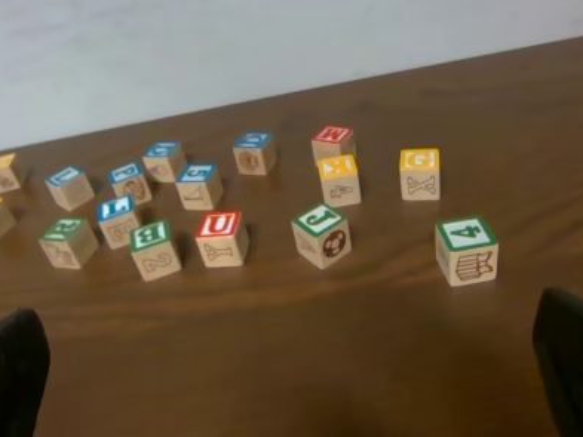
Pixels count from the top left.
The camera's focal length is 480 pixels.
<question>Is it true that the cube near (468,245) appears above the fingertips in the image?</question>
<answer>yes</answer>
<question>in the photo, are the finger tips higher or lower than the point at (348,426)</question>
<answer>higher</answer>
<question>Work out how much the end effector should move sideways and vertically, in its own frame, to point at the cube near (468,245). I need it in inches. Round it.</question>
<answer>right: 5 inches; down: 4 inches</answer>
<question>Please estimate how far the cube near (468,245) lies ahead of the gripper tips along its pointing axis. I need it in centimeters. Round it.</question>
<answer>18 centimeters</answer>
